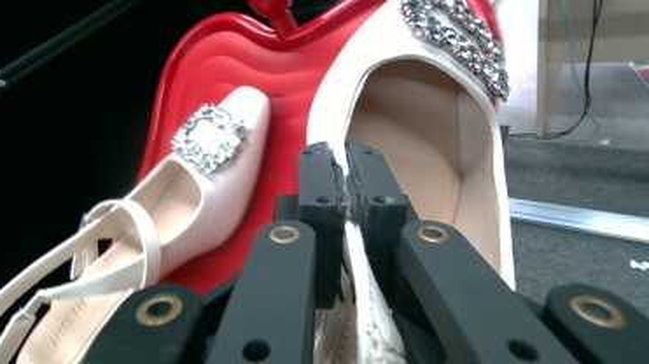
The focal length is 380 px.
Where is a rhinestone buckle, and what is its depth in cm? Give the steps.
Position in the image: (207, 140)
Endpoints: (191, 163), (228, 112)
Size in pixels = sqrt((228 - 191)**2 + (163 - 112)**2) = 63 px
Real size ~ 4.1 cm
Depth = focal length * real size / size in pixels = 380 * 4.1 / 63 = 24.7 cm
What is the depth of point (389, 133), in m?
0.168
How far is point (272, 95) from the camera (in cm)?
28.3
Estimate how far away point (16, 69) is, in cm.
94.9
